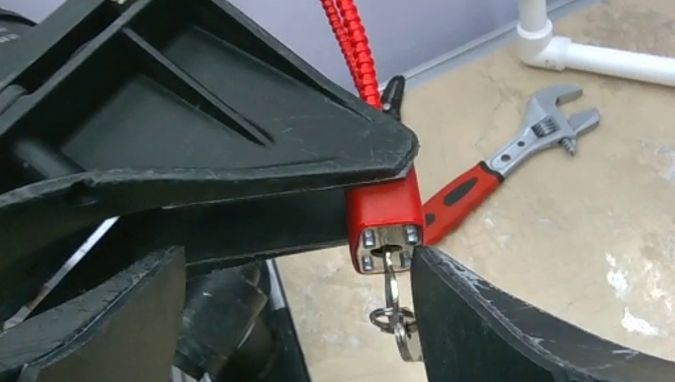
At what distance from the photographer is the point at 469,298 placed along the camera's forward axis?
0.340ft

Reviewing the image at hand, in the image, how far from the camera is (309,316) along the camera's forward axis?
1.714 ft

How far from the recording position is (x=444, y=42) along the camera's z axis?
70.4 cm

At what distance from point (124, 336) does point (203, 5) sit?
0.094m

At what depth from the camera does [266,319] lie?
1.716ft

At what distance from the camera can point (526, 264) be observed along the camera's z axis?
1.618 ft

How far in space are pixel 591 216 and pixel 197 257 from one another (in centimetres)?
41.6

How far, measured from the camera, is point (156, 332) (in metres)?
0.111

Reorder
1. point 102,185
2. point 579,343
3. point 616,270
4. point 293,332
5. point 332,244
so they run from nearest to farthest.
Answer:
point 579,343 → point 102,185 → point 332,244 → point 616,270 → point 293,332

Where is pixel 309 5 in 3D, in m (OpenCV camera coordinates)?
(-0.031, -0.201, 0.610)

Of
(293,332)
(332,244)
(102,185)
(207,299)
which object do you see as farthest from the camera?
(293,332)

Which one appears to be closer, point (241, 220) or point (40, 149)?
point (40, 149)

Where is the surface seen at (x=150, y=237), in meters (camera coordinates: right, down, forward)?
(-0.059, 0.015, 0.178)

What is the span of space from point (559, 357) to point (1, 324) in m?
0.155

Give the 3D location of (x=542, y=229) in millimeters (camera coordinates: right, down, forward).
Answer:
(175, 33, 505)

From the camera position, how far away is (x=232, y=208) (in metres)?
0.179

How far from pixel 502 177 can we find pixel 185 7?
16.95 inches

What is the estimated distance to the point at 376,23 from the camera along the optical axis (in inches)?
25.73

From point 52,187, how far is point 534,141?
490 mm

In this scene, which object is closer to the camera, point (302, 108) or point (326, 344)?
point (302, 108)

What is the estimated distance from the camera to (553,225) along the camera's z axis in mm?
505

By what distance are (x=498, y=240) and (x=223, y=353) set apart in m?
0.257

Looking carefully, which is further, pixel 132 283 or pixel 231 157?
pixel 231 157
